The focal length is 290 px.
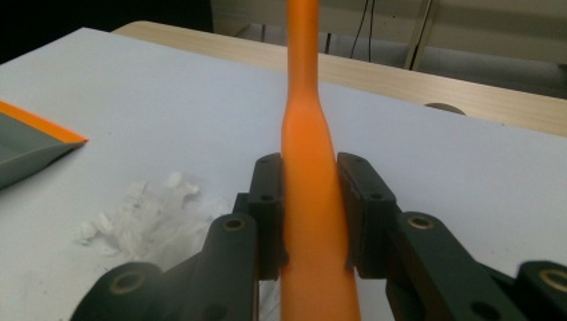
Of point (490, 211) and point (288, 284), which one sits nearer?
point (288, 284)

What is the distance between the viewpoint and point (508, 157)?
9.39 inches

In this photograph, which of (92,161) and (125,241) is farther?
(92,161)

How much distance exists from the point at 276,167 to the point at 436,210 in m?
0.16

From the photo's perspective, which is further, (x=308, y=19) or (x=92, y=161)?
(x=92, y=161)

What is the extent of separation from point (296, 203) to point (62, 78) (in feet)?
1.33

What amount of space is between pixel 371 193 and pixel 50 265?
21.6 centimetres

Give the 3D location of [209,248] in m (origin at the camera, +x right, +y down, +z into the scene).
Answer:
(-0.016, 0.019, 0.063)

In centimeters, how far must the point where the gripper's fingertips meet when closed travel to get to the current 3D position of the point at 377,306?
10.3

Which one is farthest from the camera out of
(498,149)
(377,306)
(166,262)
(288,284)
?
(498,149)

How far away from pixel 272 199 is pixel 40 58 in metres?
0.49

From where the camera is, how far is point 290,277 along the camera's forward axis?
0.08 metres

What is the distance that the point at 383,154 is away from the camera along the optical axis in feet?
0.81

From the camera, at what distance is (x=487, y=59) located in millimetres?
1321

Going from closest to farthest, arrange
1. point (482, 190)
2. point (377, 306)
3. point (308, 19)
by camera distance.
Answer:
point (308, 19) → point (377, 306) → point (482, 190)

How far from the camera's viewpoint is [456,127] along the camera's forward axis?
10.48 inches

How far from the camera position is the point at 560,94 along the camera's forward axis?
4.389 ft

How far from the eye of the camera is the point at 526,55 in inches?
45.22

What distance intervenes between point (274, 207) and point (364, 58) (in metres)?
1.44

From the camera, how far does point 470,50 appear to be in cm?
122.0

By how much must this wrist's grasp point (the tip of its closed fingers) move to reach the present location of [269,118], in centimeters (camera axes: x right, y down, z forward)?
(-2.2, -4.7, 17.4)

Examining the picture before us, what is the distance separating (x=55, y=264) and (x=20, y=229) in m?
0.05

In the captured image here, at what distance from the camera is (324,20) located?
4.401 feet

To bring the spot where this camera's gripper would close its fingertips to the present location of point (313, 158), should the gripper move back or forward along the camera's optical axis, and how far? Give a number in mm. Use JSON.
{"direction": "back", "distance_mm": 20}

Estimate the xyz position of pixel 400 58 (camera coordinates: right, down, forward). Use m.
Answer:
(0.606, -0.525, 1.494)

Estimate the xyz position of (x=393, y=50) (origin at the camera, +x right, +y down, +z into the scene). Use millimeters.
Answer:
(562, -557, 1470)

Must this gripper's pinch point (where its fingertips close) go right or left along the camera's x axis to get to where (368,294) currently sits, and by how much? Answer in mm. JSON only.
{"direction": "right", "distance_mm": 41}
